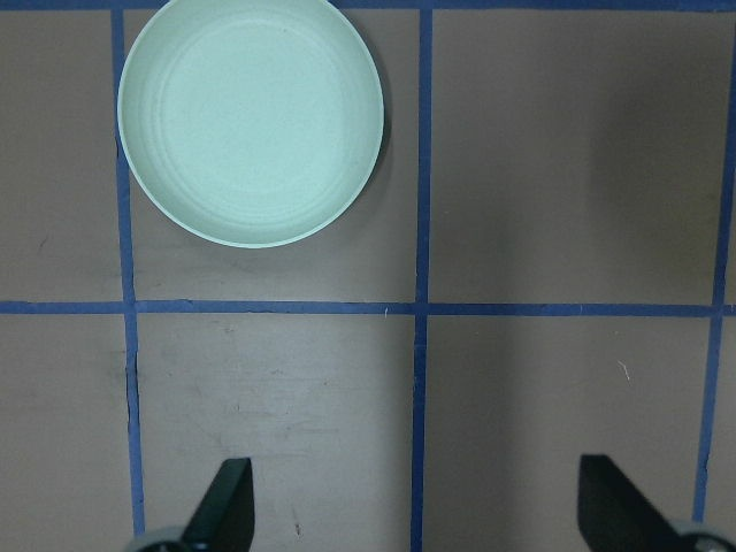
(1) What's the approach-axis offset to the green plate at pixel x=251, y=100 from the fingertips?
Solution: 27.8 cm
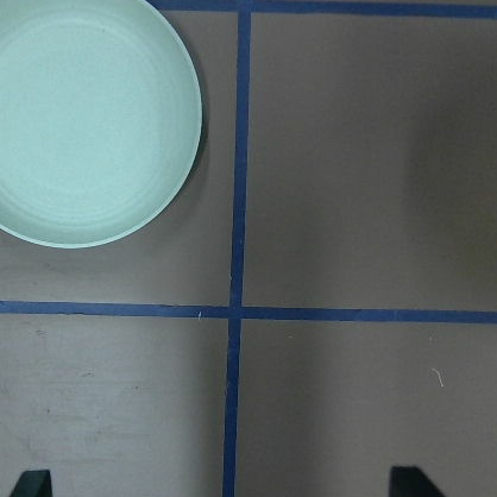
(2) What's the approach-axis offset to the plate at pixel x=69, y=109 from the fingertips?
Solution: 29.0 cm
